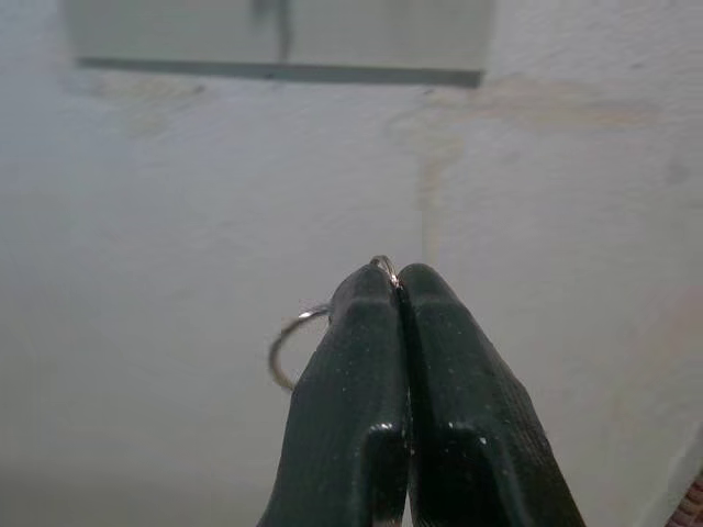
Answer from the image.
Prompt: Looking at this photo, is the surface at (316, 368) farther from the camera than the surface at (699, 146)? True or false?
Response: false

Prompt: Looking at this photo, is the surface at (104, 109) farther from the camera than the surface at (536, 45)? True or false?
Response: true

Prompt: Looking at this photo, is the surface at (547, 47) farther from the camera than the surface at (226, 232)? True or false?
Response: false

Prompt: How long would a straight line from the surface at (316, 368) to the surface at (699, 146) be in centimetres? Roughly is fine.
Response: 37 cm

